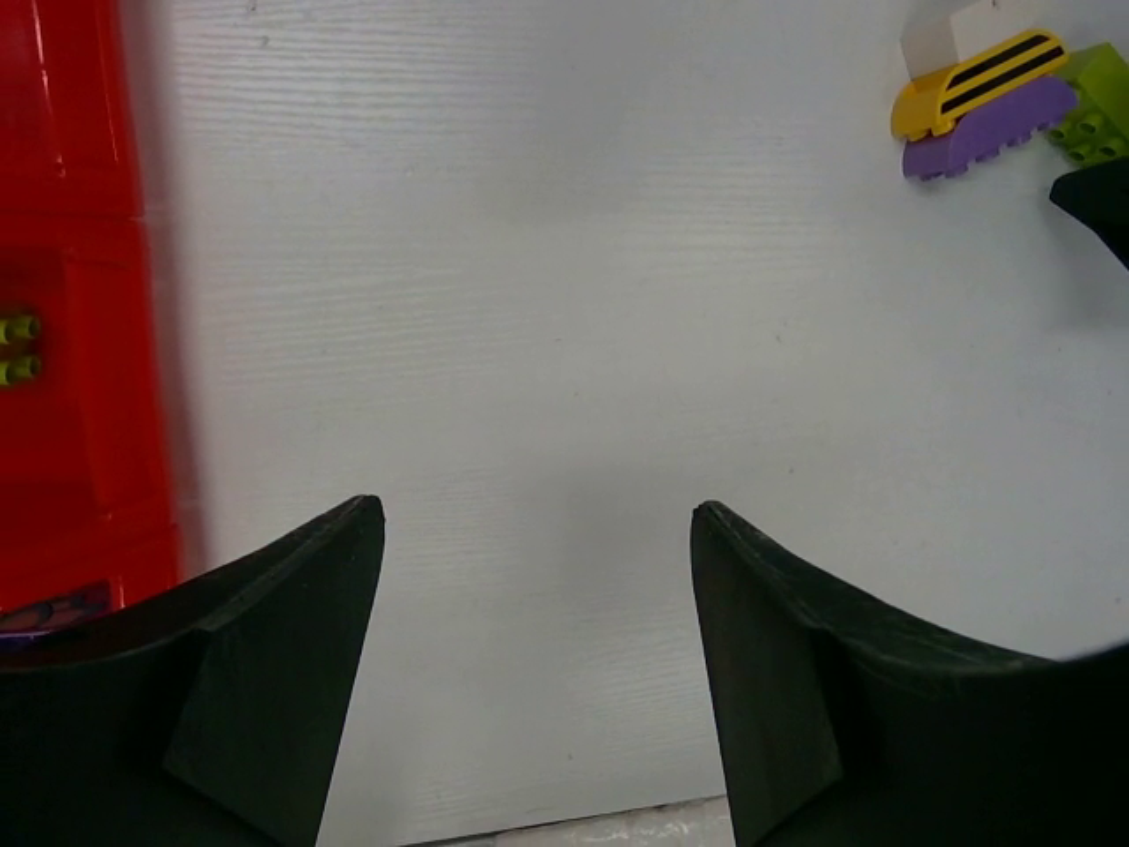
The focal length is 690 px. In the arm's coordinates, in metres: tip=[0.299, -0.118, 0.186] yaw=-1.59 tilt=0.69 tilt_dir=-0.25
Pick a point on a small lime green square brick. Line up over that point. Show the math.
Small lime green square brick: pixel (1091, 133)
Spot straight below the gripper: (475, 394)
Gap right in the picture ≈ 0.271 m
Gap up in the picture ≈ 0.117 m
Picture right, in the arm's axes = (cos(yaw), sin(yaw)) = (cos(-1.59), sin(-1.59)) = (-0.019, -1.000)
Picture up, in the arm's axes = (-sin(yaw), cos(yaw)) = (1.000, -0.019)
Move = gap right × picture right + gap up × picture up = 0.271 × (-0.019, -1.000) + 0.117 × (1.000, -0.019) = (0.112, -0.273) m
Goal = tip + move = (0.299, -0.118) + (0.112, -0.273) = (0.411, -0.391) m
Distance to move = √(0.112² + (-0.273)²) = 0.295 m
Lined up before moving (within 0.02 m)? 0.295 ≥ 0.02, so no
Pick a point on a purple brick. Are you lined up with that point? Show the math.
Purple brick: pixel (1041, 104)
Spot straight below the gripper: (475, 394)
Gap right in the picture ≈ 0.236 m
Gap up in the picture ≈ 0.125 m
Picture right, in the arm's axes = (cos(yaw), sin(yaw)) = (cos(-1.59), sin(-1.59)) = (-0.019, -1.000)
Picture up, in the arm's axes = (-sin(yaw), cos(yaw)) = (1.000, -0.019)
Move = gap right × picture right + gap up × picture up = 0.236 × (-0.019, -1.000) + 0.125 × (1.000, -0.019) = (0.121, -0.238) m
Goal = tip + move = (0.299, -0.118) + (0.121, -0.238) = (0.420, -0.356) m
Distance to move = √(0.121² + (-0.238)²) = 0.267 m
Lined up (within 0.02 m)? 0.267 ≥ 0.02, so no
